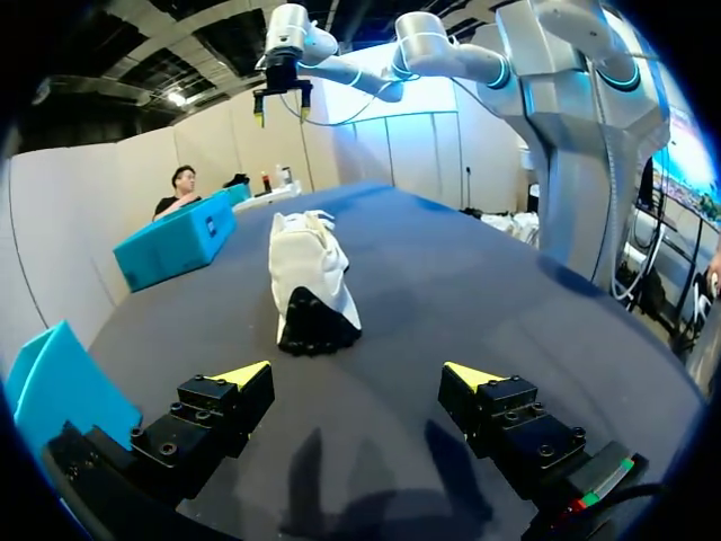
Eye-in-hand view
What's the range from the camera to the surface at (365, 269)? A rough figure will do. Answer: 37 cm.
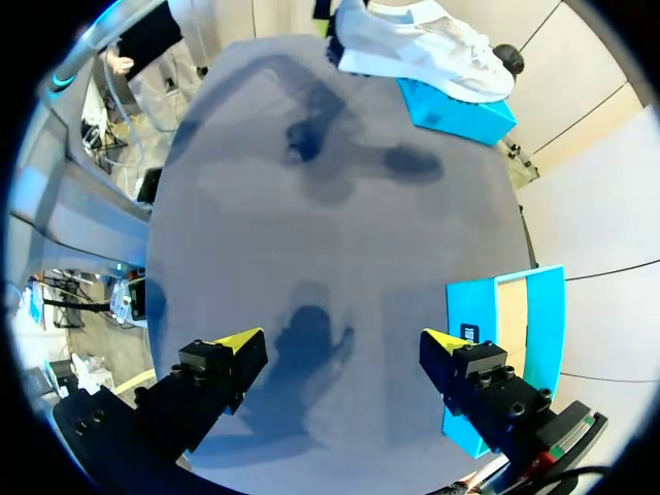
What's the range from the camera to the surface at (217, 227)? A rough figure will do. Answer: 37 cm.
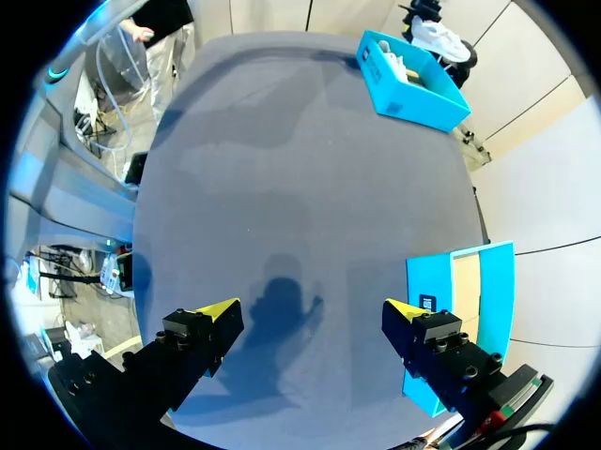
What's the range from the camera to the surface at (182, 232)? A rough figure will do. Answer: 35 cm.
